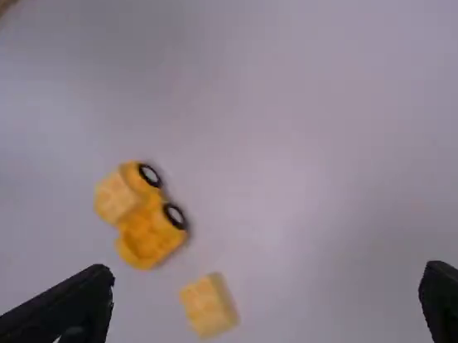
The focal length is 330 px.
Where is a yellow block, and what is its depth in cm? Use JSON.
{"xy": [207, 301], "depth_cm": 27.2}
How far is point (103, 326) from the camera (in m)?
0.091
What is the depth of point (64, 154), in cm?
35.8
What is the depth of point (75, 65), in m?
0.374
